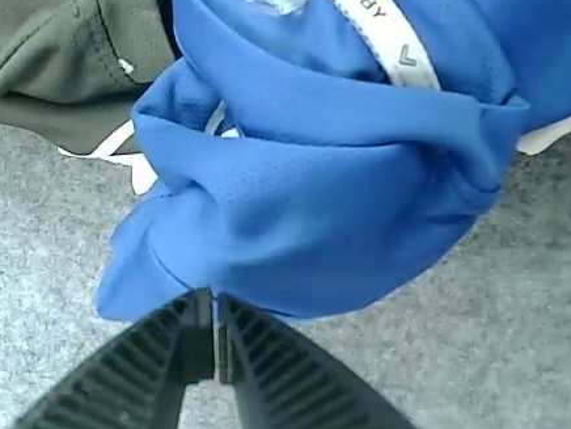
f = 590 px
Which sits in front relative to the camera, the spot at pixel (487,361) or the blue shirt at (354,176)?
The blue shirt at (354,176).
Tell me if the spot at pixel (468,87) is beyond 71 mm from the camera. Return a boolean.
True
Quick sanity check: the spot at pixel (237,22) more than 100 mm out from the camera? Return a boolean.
True
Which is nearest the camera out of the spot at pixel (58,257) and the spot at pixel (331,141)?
The spot at pixel (331,141).
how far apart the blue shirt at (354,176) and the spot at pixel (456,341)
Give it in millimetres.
~114 mm.
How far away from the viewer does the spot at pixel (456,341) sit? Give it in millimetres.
~215 mm.
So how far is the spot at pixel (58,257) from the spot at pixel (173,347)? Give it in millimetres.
~144 mm.
